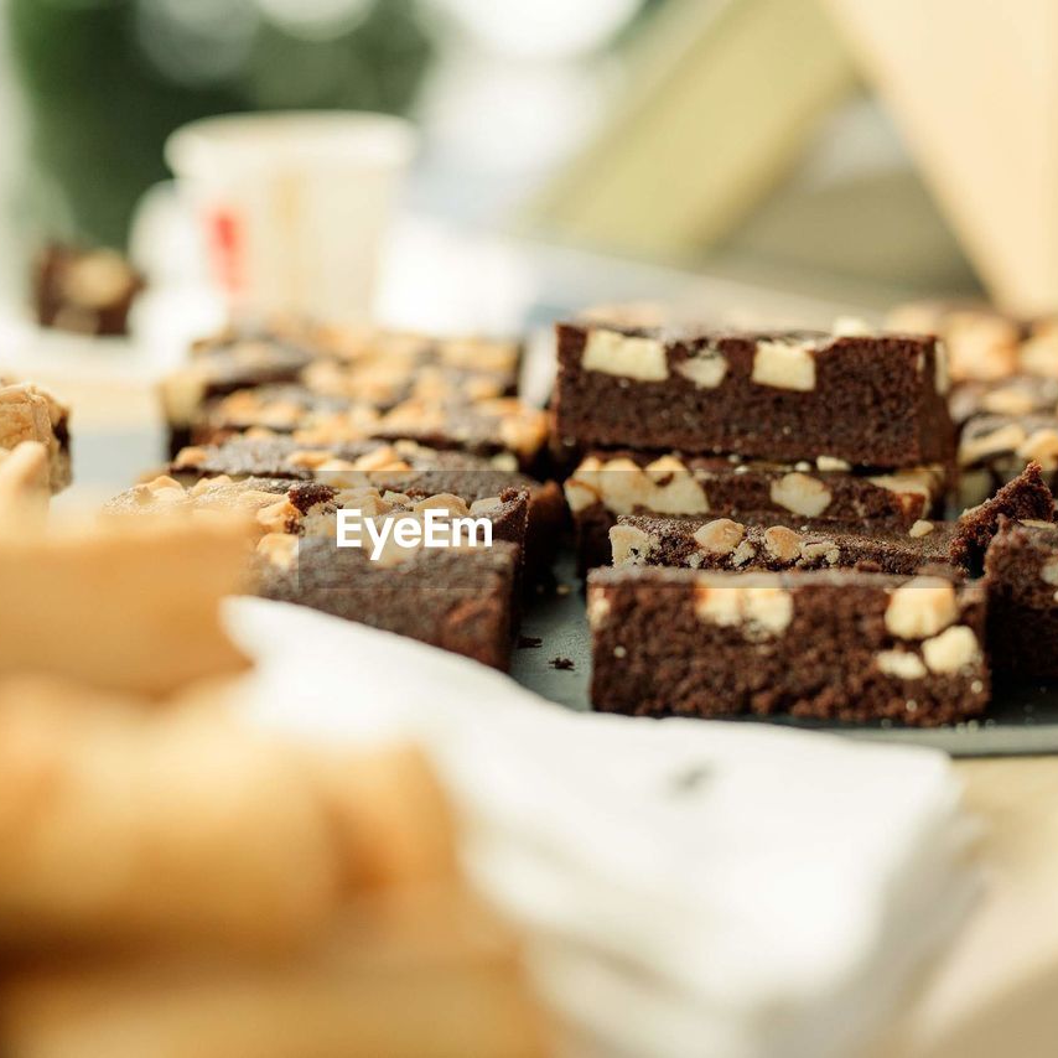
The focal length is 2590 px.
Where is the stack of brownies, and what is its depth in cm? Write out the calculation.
Pixel: (769, 524)
Endpoints: (565, 323), (974, 714)
Apparent size = √((974 − 565)² + (714 − 323)²) = 566 px
True size ≈ 11.3 cm
Depth = focal length × true size ÷ apparent size = 2590 × 11.3 ÷ 566 = 51.7 cm
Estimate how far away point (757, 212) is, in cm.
105.8
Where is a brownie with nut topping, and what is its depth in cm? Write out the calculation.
Pixel: (830, 538)
Endpoints: (611, 550), (1052, 515)
Apparent size = √((1052 − 611)² + (550 − 515)²) = 442 px
True size ≈ 8.4 cm
Depth = focal length × true size ÷ apparent size = 2590 × 8.4 ÷ 442 = 49.2 cm
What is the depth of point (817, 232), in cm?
103.7
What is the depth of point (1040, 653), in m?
0.474
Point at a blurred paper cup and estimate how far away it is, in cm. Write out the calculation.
Pixel: (292, 207)
Endpoints: (172, 169), (384, 232)
Apparent size = √((384 − 172)² + (232 − 169)²) = 221 px
True size ≈ 6.9 cm
Depth = focal length × true size ÷ apparent size = 2590 × 6.9 ÷ 221 = 80.9 cm
